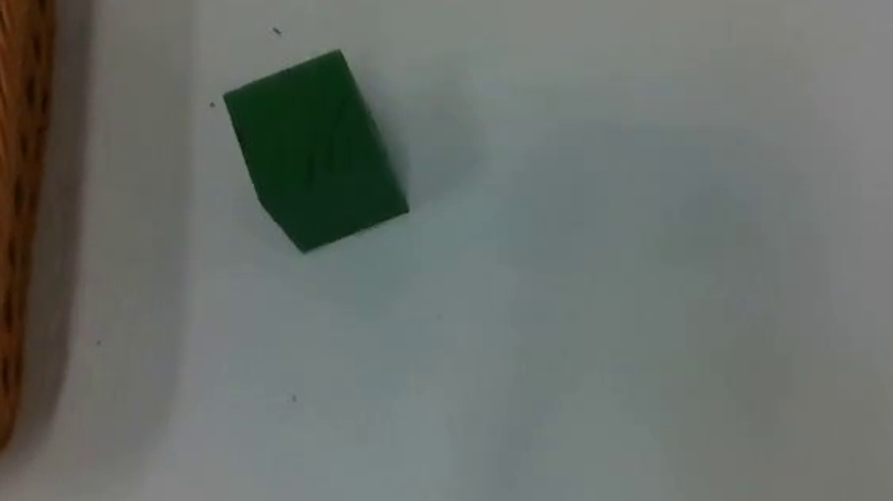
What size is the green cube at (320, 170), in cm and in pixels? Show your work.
Physical span: about 6.8 cm
Opposite edges: (281, 71), (347, 236)
Span in pixels = sqrt((347 - 281)^2 + (236 - 71)^2) = 178 px
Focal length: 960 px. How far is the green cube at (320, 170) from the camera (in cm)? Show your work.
Depth = focal length * physical span / span in pixels = 960 * 6.8 / 178 = 36.7 cm
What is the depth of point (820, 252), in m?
0.38
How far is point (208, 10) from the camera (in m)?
0.44
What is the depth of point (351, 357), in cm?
39.4
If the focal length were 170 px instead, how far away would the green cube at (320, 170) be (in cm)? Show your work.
Depth = focal length * physical span / span in pixels = 170 * 6.8 / 178 = 6.5 cm
